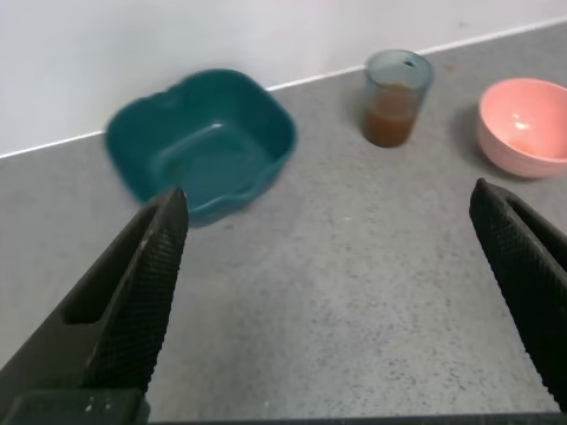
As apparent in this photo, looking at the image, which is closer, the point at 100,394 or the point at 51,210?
the point at 100,394

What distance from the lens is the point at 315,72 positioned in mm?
630

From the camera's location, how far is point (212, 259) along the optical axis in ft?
1.529

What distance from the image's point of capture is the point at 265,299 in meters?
0.433

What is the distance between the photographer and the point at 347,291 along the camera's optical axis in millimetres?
432

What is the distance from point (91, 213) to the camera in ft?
1.694

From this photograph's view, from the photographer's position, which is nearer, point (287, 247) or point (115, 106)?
point (287, 247)

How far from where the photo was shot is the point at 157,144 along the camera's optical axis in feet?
1.784

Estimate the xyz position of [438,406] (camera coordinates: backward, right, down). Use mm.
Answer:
(-361, 151, 188)

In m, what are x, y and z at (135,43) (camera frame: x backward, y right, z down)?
(-0.515, -0.197, -0.226)

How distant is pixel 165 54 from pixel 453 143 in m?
0.427

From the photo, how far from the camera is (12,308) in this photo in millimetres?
449

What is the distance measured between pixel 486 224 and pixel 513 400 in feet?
1.154

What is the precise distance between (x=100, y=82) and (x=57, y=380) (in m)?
0.566

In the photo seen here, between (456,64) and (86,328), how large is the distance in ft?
2.311

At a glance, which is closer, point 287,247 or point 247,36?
point 287,247

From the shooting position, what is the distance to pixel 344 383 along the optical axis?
379mm
